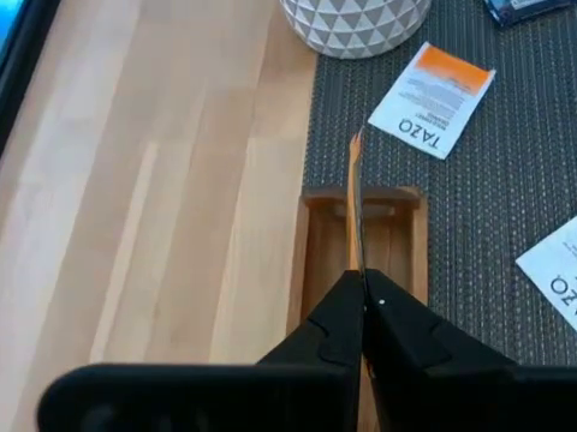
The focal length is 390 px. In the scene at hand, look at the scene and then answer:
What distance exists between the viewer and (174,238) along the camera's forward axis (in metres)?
0.327

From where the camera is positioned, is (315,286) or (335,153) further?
(335,153)

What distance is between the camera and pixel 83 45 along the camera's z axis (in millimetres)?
431

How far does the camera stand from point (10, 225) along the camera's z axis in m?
0.372

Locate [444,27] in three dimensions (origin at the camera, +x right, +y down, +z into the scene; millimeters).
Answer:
(134, -164, 324)

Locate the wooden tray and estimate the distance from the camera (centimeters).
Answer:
(392, 250), 26.9 centimeters

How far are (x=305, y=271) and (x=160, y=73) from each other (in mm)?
265

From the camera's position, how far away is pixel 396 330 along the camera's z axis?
0.229 feet

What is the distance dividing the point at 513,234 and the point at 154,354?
0.276 m

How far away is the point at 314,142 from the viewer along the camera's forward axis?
0.322 meters

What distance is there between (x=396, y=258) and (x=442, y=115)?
0.120m

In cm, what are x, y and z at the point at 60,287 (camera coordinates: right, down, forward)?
(-18.6, 5.9, 33.8)

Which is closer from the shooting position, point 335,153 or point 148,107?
point 335,153

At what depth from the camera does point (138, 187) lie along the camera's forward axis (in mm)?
352

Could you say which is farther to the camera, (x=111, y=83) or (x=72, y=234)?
(x=111, y=83)

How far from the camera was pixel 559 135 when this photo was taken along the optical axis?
0.270 meters

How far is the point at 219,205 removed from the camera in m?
0.326

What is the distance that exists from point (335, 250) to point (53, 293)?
0.239 metres
